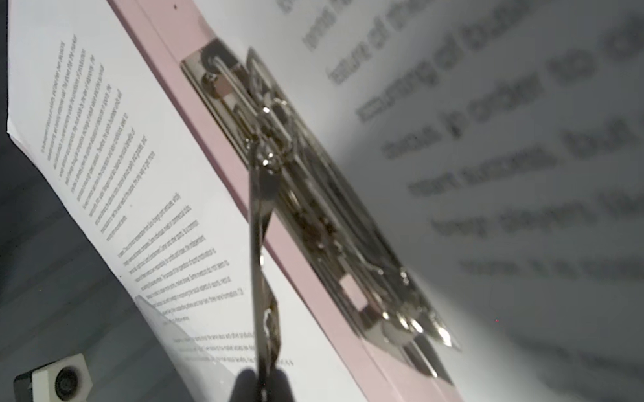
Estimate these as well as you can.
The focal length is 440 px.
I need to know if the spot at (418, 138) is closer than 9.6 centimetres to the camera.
Yes
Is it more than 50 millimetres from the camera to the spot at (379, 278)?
Yes
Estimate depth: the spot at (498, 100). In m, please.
About 0.054 metres
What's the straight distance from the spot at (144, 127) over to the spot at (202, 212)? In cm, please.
About 3.3 centimetres
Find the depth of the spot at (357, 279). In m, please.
About 0.119 metres
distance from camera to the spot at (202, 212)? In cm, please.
About 14.7 centimetres
